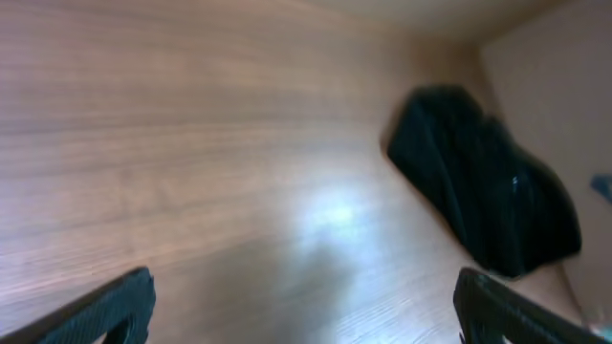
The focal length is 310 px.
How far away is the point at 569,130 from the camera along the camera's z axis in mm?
778

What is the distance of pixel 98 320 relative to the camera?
0.070m

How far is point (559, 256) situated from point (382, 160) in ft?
1.305

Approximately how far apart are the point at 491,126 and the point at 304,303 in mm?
452

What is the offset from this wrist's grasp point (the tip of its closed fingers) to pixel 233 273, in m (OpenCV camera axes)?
(-0.080, 0.078, 0.247)

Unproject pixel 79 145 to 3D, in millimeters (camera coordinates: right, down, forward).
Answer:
(-220, -26, 298)

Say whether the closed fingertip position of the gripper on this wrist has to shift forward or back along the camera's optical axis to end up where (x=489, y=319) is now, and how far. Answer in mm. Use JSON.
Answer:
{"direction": "back", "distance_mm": 18}

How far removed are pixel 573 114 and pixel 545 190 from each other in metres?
0.355

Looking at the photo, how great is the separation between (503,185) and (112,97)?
23.45 inches

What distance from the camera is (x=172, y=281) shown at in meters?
0.308

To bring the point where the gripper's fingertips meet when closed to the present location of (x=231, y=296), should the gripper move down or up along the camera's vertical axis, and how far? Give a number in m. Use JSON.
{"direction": "down", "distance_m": 0.101}

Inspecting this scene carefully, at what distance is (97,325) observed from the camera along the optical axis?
0.070 m

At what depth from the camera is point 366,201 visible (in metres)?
0.481

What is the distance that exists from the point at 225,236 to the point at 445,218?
41.7 cm

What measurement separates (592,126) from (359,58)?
62.8cm

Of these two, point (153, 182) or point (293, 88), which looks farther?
point (293, 88)

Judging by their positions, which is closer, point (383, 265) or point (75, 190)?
point (75, 190)

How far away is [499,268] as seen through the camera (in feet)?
1.901

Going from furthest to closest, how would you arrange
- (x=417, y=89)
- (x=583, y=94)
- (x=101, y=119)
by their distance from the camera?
1. (x=583, y=94)
2. (x=417, y=89)
3. (x=101, y=119)

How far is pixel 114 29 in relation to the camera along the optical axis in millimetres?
347

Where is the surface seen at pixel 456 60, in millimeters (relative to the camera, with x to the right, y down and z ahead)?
(383, -286, 787)

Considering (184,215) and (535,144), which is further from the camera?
(535,144)

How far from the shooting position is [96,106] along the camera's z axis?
1.036ft

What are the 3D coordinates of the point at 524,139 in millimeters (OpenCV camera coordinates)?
(608, -94, 857)

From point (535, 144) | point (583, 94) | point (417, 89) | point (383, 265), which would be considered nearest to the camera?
point (383, 265)

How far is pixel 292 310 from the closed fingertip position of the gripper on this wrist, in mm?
301

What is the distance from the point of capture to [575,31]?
744mm
